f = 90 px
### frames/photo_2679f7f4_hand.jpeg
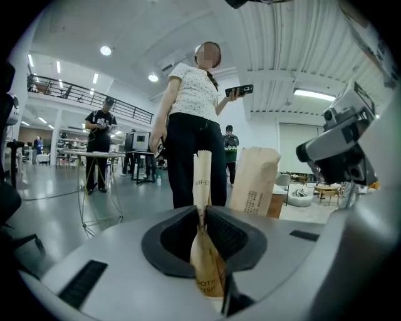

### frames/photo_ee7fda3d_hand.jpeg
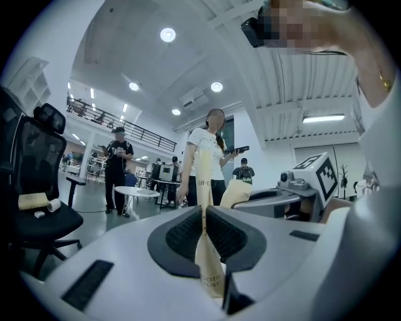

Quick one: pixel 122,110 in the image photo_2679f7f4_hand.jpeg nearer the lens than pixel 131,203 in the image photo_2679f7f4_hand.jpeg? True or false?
false
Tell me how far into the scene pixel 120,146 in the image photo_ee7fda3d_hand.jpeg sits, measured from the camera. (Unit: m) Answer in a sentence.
The distance between the lens and pixel 120,146 in the image photo_ee7fda3d_hand.jpeg is 1.4 m.
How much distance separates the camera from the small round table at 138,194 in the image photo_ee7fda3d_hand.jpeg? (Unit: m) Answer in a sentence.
Along the camera's viewing axis, the small round table at 138,194 in the image photo_ee7fda3d_hand.jpeg is 0.8 m out.
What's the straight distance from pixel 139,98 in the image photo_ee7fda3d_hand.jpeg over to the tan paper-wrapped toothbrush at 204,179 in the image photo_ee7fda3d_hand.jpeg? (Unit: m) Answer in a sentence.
The distance separating pixel 139,98 in the image photo_ee7fda3d_hand.jpeg and the tan paper-wrapped toothbrush at 204,179 in the image photo_ee7fda3d_hand.jpeg is roughly 6.9 m.
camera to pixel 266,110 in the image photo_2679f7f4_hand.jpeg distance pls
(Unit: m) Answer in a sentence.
Pixel 266,110 in the image photo_2679f7f4_hand.jpeg appears at a camera distance of 2.7 m.
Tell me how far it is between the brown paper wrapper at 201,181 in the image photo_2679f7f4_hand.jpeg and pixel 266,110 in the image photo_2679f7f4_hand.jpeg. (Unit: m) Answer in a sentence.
Taking depth into account, the brown paper wrapper at 201,181 in the image photo_2679f7f4_hand.jpeg and pixel 266,110 in the image photo_2679f7f4_hand.jpeg are 3.9 m apart.
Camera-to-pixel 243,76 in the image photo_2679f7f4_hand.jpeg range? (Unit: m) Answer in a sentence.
The estimated depth of pixel 243,76 in the image photo_2679f7f4_hand.jpeg from the camera is 1.4 m.
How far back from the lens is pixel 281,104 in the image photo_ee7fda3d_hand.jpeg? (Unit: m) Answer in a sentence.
The z-distance from the camera to pixel 281,104 in the image photo_ee7fda3d_hand.jpeg is 1.5 m.
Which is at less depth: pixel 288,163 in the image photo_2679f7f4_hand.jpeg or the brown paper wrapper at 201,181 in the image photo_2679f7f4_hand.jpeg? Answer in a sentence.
Between pixel 288,163 in the image photo_2679f7f4_hand.jpeg and the brown paper wrapper at 201,181 in the image photo_2679f7f4_hand.jpeg, the one more in the foreground is the brown paper wrapper at 201,181 in the image photo_2679f7f4_hand.jpeg.
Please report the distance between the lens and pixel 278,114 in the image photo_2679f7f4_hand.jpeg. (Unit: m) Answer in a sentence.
Along the camera's viewing axis, pixel 278,114 in the image photo_2679f7f4_hand.jpeg is 2.7 m out.
